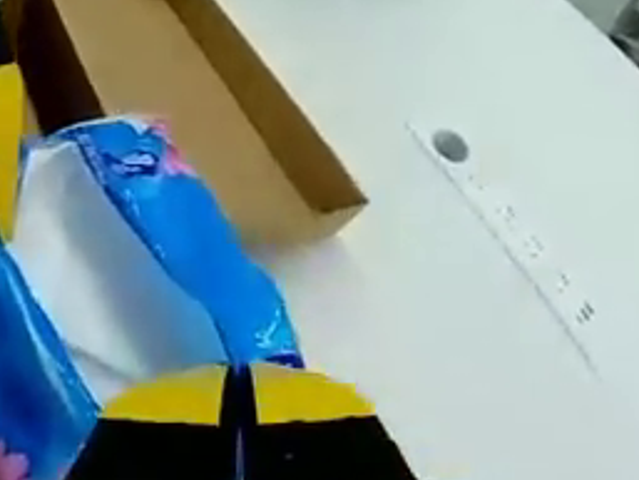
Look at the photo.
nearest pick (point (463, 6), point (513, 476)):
Point (513, 476)
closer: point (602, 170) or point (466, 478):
Point (466, 478)
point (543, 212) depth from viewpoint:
0.498 metres
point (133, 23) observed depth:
0.387 metres
